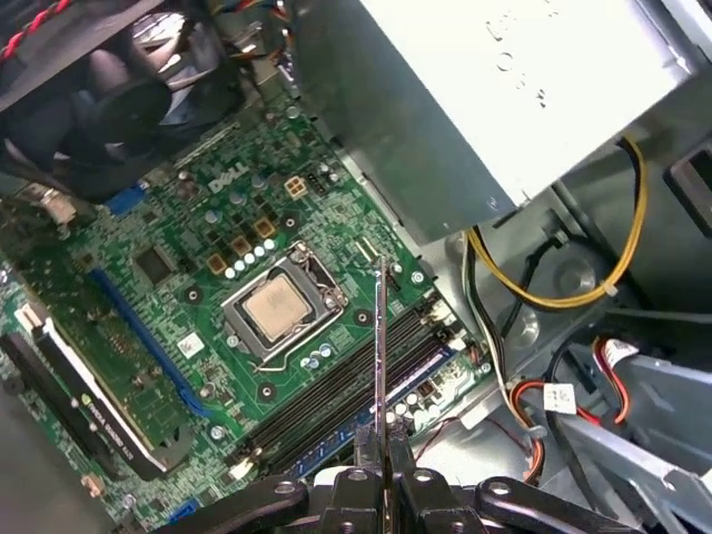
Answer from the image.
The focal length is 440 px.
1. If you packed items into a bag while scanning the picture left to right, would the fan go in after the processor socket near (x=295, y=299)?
no
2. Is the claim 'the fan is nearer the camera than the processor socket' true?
yes
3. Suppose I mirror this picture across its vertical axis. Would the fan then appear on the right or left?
right
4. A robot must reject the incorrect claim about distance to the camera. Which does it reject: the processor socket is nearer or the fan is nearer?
the processor socket is nearer
